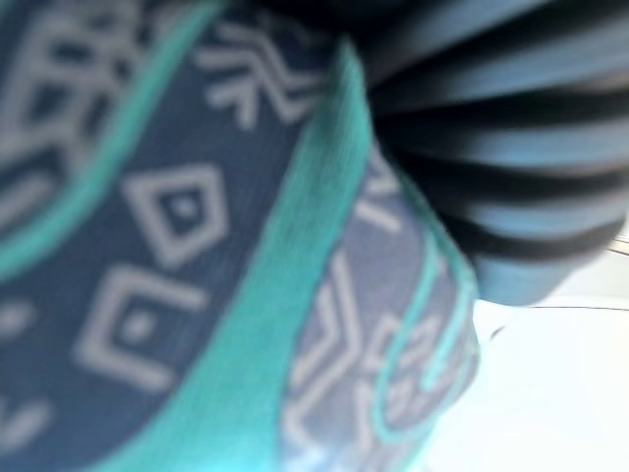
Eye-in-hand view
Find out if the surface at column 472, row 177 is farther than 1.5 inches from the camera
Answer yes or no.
Yes.
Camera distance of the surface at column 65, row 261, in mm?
Approx. 33 millimeters.
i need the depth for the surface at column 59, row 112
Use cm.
Approx. 3.4 centimeters.
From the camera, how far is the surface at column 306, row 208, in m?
Approx. 0.045 meters.
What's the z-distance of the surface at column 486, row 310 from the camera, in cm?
Approx. 9.1 centimeters.
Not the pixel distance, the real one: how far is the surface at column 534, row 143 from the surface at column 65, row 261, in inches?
Approx. 2.9 inches.
